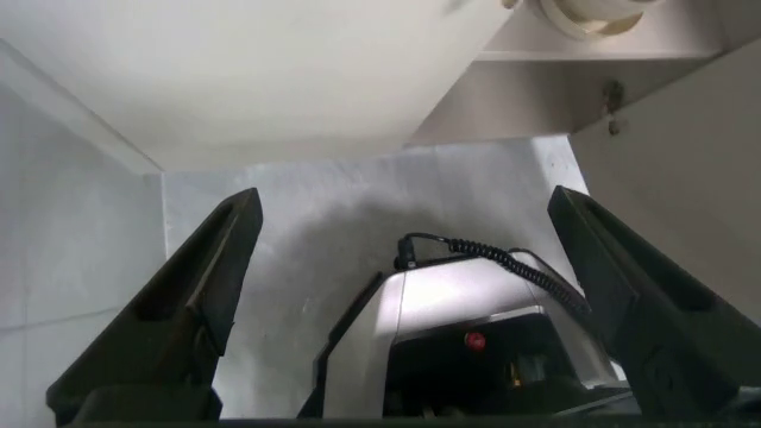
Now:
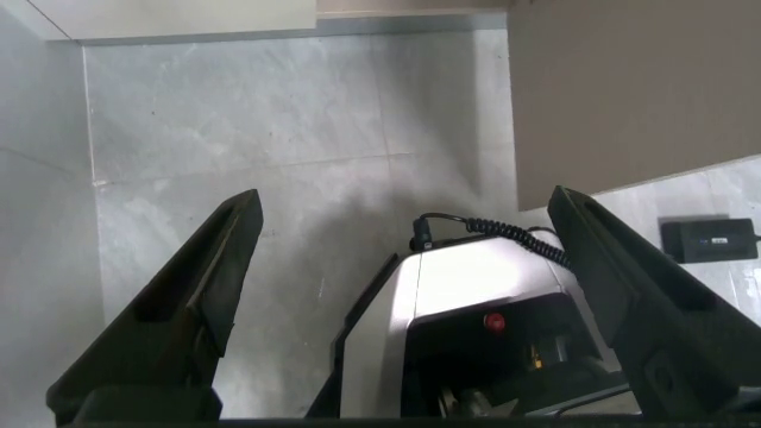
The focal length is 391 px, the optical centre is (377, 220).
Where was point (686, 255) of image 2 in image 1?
hidden
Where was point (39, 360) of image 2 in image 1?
out of view
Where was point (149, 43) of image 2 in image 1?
hidden
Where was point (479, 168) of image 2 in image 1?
hidden
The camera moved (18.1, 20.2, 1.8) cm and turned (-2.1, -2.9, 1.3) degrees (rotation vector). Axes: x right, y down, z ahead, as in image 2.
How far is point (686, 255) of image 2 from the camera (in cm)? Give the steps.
Same point in image 1: hidden, so can't triangulate
Estimated depth ≈ 85.6 cm
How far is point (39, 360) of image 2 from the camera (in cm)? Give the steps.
Same point in image 1: out of view, so can't triangulate
Estimated depth ≈ 53.9 cm
